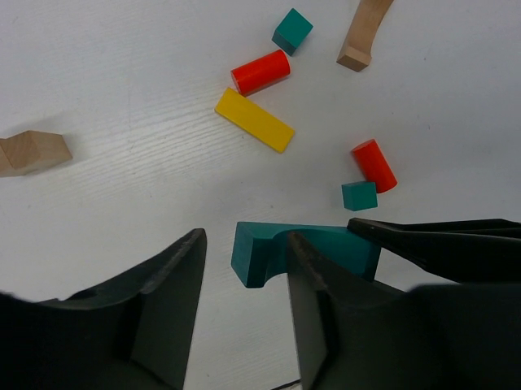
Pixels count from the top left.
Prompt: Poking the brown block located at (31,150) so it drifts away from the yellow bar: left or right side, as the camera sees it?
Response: right

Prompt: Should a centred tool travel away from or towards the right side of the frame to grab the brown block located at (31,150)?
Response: away from

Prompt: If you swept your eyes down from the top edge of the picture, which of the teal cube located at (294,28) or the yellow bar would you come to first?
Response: the teal cube

